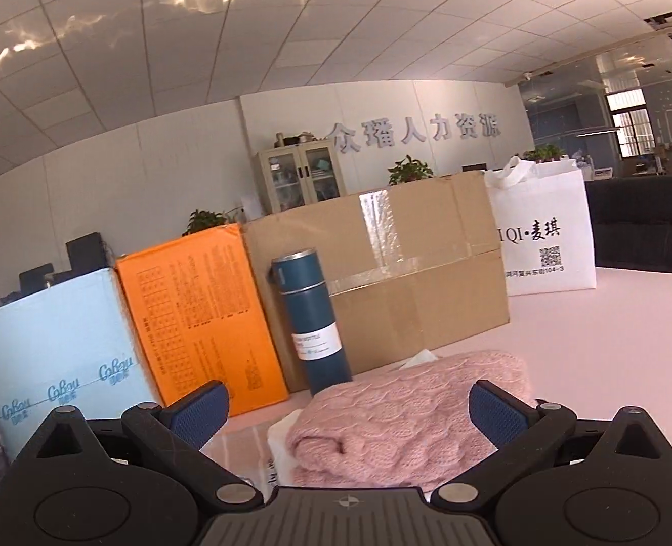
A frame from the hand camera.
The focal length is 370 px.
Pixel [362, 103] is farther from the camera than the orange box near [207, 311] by 152.4 in.
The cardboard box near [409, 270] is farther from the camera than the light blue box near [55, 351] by 7.7 in.
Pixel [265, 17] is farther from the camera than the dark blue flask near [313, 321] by 74.6 in.
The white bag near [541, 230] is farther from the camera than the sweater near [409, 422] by 15.3 in.
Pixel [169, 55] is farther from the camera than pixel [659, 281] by 74.8 in.
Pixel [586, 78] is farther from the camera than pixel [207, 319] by 144.7 in.
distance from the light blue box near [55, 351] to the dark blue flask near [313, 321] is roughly 14.3 in
